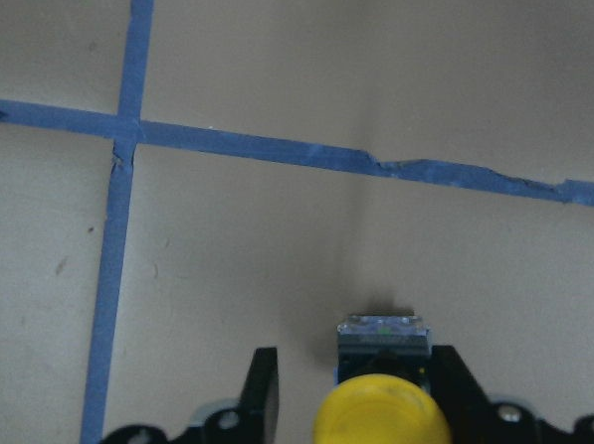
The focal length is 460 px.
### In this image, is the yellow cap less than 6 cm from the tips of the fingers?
yep

